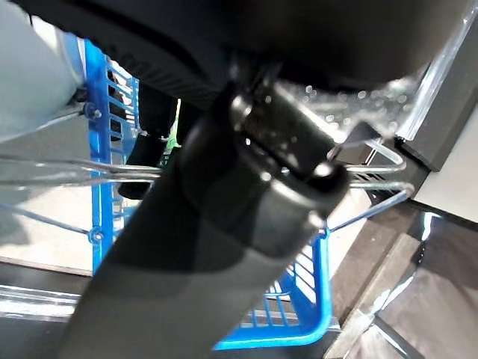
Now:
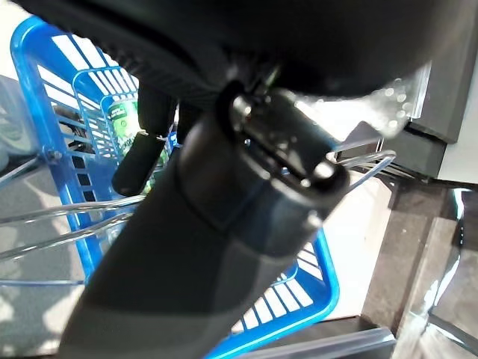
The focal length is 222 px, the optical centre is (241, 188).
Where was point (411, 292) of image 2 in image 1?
[365, 292]
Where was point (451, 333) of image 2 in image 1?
[389, 335]
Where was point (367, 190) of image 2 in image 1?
[351, 196]
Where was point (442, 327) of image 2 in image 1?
[383, 329]
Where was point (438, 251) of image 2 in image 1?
[396, 263]
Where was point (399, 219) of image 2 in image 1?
[372, 228]
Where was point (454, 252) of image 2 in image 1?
[411, 268]
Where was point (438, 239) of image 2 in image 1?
[400, 253]
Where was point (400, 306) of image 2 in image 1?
[352, 302]
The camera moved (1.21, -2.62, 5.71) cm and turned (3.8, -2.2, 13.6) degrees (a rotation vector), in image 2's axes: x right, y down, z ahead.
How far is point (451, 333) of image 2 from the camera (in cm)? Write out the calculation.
Same point in image 1: (389, 335)
Lens distortion: too large to triangulate
Depth by eye ≈ 76.7 cm
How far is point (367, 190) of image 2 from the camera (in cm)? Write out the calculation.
Same point in image 1: (351, 196)
Lens distortion: small
With the camera's turn undone = (351, 196) rotated by (-3.8, 2.2, -13.6) degrees = (362, 183)
Disparity in y = 183 − 190 = -7 px, too small to triangulate
Depth by eye ≈ 81.3 cm
